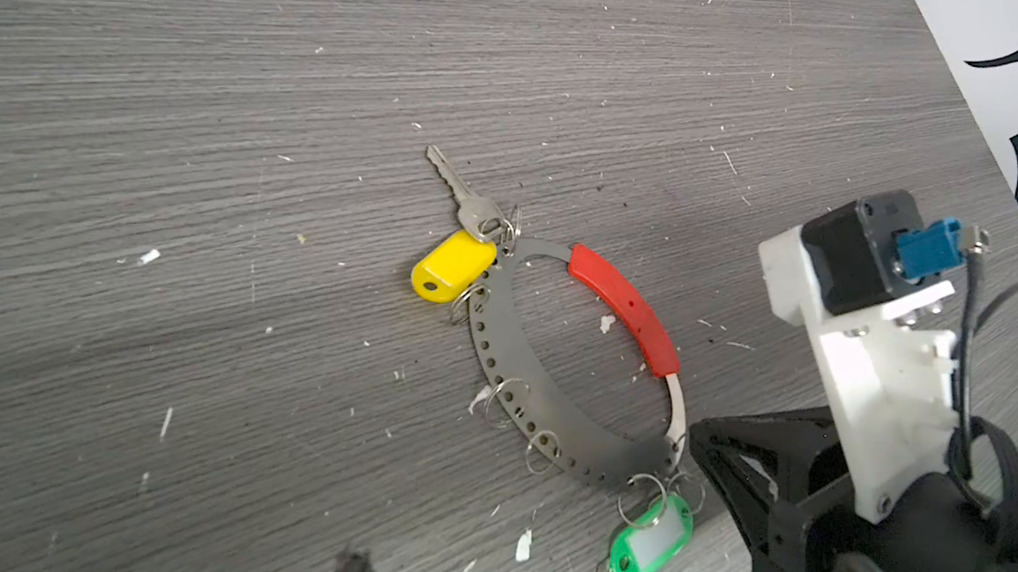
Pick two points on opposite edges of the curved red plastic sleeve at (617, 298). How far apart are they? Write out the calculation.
True span ≈ 8.2 cm
Edges: (574, 246), (677, 371)
Apparent span = √((677 − 574)² + (371 − 246)²) = 162 px
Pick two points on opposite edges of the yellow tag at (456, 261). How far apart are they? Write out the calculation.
True span ≈ 3.6 cm
Edges: (420, 296), (479, 240)
Apparent span = √((479 − 420)² + (296 − 240)²) = 81 px
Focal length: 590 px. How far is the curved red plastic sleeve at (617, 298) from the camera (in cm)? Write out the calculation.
Depth = focal length × true span ÷ apparent span = 590 × 8.2 ÷ 162 = 29.9 cm
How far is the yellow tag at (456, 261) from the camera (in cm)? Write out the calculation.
Depth = focal length × true span ÷ apparent span = 590 × 3.6 ÷ 81 = 26.2 cm
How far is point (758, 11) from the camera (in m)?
0.481
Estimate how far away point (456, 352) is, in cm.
26.2
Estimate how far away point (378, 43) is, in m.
0.296
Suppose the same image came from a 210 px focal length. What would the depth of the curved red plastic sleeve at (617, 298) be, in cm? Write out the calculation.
Depth = focal length × true span ÷ apparent span = 210 × 8.2 ÷ 162 = 10.6 cm
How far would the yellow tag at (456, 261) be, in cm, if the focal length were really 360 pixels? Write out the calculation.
Depth = focal length × true span ÷ apparent span = 360 × 3.6 ÷ 81 = 16.0 cm
